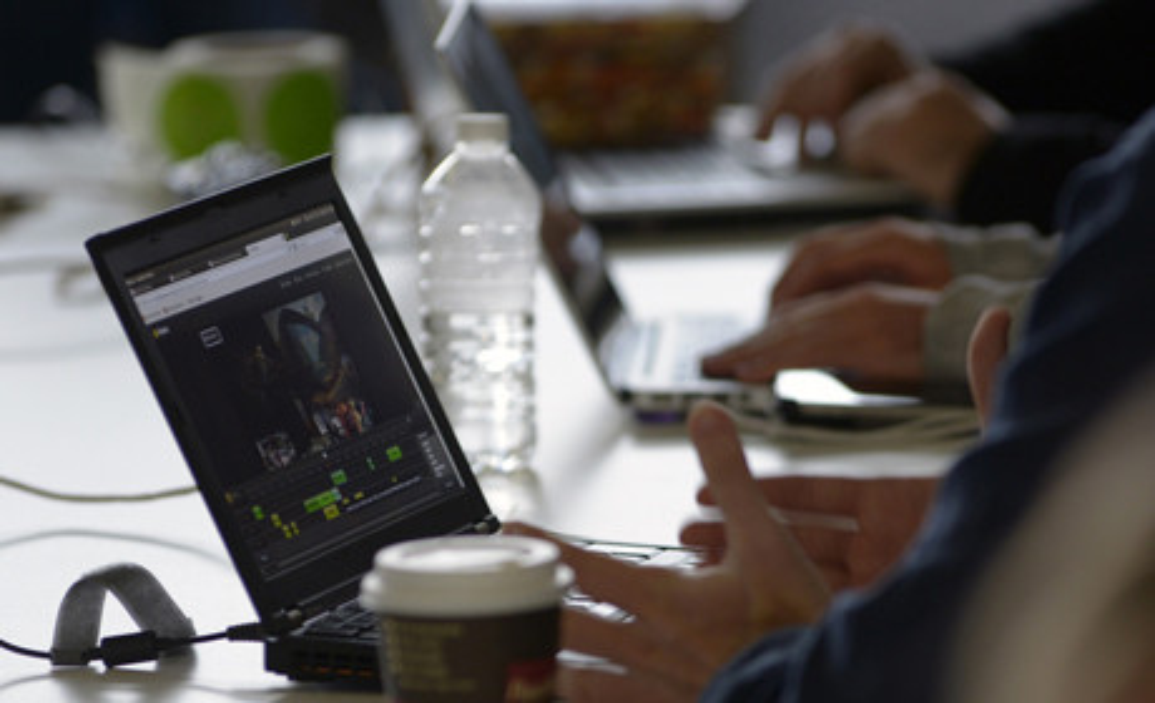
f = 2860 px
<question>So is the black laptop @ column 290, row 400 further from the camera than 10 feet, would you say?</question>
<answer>No.</answer>
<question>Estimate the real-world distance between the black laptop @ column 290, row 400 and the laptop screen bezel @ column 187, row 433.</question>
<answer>Roughly 0.2 feet.</answer>
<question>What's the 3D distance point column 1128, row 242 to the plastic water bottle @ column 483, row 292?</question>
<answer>Roughly 2.7 feet.</answer>
